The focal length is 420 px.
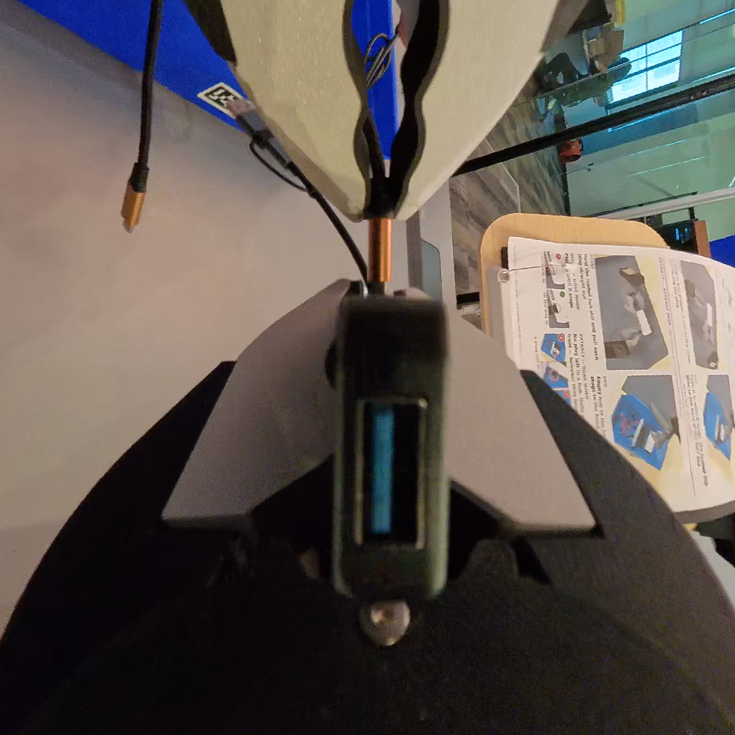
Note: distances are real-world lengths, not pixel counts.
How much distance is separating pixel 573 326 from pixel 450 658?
17.44 inches

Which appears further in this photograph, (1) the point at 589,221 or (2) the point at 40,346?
(1) the point at 589,221

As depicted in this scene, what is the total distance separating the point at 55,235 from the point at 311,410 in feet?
0.839

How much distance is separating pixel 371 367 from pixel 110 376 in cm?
27.6

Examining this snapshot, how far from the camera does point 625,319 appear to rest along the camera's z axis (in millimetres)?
446

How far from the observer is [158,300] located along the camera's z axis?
301 mm

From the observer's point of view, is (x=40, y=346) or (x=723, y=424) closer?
(x=40, y=346)

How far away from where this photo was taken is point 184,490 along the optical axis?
7.0 centimetres

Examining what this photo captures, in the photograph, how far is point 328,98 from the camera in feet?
0.271

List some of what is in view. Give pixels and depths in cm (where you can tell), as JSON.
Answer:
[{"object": "dark hub", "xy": [389, 448], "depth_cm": 5.3}, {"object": "grey plug", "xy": [252, 120]}]

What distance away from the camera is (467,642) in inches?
1.99

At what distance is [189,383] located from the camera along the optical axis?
0.321 metres

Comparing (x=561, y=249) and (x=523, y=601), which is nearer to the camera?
(x=523, y=601)

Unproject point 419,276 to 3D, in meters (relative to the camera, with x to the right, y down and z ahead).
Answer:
(0.084, -0.145, 0.650)

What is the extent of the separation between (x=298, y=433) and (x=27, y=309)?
243 mm

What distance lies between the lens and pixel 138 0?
0.224m

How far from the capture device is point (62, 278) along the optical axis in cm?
25.3

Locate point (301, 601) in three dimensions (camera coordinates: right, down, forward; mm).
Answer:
(-8, 27, 54)
